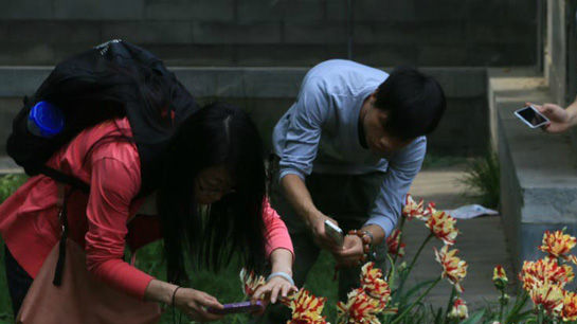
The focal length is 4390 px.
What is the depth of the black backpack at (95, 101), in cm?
828.5
